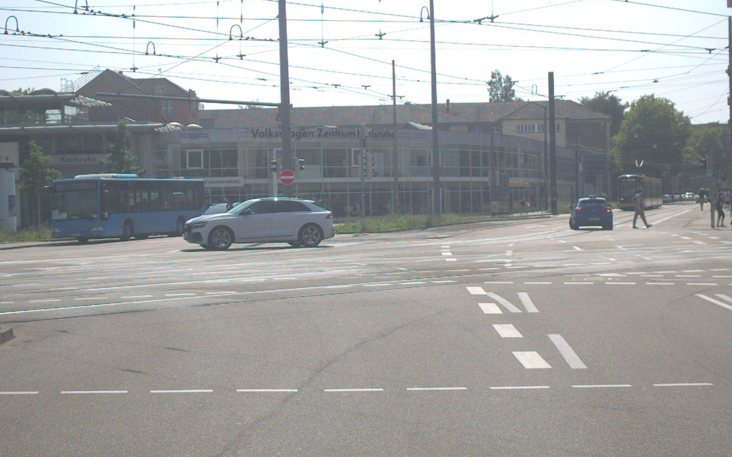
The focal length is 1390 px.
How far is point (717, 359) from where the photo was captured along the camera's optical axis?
45.4 feet

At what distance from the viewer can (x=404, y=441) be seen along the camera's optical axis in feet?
29.9

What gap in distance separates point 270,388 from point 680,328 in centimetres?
708

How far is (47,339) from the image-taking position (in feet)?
50.6

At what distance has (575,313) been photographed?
1888 cm

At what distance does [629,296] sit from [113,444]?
13555mm

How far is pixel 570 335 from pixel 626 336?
2.10 feet

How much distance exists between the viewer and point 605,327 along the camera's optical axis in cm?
1723

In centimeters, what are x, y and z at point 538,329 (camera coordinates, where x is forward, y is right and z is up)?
(1682, 208, -121)

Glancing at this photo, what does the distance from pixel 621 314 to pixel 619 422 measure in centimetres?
904

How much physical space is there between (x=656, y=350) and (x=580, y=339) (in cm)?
131

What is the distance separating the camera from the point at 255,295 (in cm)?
2177

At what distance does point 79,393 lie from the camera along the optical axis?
37.0 ft

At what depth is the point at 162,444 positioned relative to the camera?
29.2 ft

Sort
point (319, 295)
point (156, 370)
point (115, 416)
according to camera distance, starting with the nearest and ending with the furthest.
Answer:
point (115, 416) < point (156, 370) < point (319, 295)

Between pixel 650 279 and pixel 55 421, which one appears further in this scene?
pixel 650 279

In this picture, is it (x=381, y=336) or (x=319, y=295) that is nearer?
(x=381, y=336)

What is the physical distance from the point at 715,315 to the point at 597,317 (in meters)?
1.70

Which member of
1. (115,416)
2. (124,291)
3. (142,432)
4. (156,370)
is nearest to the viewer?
(142,432)

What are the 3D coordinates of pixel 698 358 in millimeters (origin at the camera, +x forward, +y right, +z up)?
(13836, 3298, -1287)

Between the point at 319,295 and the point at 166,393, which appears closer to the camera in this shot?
the point at 166,393

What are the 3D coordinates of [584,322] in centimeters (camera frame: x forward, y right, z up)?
(1783, 280, -119)

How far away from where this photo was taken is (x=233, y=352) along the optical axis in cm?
1434
